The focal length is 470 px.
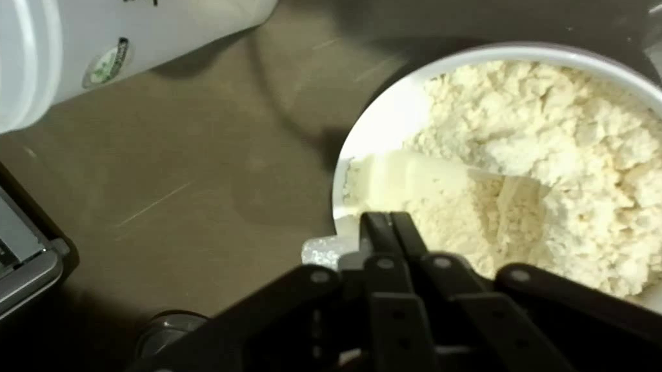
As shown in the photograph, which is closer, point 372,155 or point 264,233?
point 372,155

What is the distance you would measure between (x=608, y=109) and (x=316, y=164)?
179 mm

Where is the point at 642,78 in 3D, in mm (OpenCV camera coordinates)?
(110, -38, 176)

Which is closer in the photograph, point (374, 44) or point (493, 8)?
point (493, 8)

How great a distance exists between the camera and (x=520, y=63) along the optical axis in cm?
20.5

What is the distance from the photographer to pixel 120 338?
1.730 feet

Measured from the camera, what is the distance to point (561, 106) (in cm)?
20.3

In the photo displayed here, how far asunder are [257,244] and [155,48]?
21.1cm

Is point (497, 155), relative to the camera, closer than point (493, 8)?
Yes

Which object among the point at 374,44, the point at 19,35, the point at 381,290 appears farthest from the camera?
the point at 374,44

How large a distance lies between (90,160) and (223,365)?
1.289 ft

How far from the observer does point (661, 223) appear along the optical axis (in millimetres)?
200

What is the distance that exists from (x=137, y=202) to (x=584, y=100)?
0.356 metres

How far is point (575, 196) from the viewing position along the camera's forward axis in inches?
7.92

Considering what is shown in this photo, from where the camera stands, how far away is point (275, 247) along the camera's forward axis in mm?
375

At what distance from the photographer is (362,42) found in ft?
0.918

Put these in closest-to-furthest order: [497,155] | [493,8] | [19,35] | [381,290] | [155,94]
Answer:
[381,290], [19,35], [497,155], [493,8], [155,94]

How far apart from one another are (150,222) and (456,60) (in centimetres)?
32.2

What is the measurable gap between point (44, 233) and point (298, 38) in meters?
0.374

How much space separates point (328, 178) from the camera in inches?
12.90

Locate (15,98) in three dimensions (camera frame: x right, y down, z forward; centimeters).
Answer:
(-10.0, -2.8, 14.6)

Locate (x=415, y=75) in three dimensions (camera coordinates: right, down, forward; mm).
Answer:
(36, -47, 206)

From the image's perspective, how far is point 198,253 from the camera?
414 millimetres
